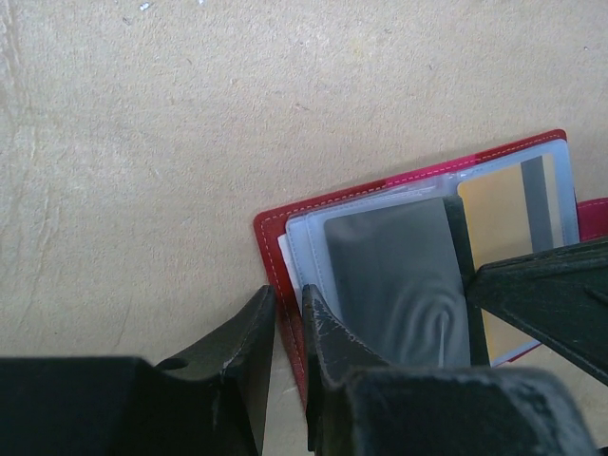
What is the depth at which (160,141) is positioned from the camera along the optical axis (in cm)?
13.6

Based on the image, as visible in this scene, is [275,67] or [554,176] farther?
[554,176]

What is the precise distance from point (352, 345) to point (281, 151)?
8.8cm

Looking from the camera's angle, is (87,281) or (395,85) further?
(395,85)

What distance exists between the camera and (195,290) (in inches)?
5.75

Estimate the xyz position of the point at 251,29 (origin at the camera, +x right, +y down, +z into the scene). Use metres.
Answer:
(-0.022, -0.077, 0.140)

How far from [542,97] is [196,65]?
0.532 ft

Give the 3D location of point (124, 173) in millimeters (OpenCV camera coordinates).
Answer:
(-67, -21, 134)

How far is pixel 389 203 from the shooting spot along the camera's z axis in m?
0.154

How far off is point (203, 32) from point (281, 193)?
0.066 meters

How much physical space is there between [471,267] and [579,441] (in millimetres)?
144

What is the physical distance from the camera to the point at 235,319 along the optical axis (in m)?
0.104

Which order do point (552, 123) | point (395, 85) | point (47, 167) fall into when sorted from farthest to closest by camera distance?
point (552, 123), point (395, 85), point (47, 167)

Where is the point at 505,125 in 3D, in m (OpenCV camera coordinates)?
(0.094, -0.050, 0.175)

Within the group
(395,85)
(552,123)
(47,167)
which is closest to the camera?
(47,167)

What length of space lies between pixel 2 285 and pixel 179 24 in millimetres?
112

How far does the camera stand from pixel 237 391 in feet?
0.198

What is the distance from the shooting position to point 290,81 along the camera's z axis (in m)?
0.146

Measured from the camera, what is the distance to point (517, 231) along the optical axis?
169mm

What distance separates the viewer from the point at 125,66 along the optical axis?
130 mm

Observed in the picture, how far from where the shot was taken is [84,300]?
135 mm

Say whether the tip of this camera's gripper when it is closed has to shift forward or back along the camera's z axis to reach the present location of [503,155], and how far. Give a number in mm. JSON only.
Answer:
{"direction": "forward", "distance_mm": 21}

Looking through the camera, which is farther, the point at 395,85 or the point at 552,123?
the point at 552,123

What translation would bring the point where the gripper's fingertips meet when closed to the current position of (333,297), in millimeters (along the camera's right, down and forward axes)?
(19, 3, 4)

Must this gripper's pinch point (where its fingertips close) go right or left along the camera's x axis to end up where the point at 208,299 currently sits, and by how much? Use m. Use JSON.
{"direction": "left", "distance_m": 0.032}

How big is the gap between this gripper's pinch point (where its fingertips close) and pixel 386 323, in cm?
4.5
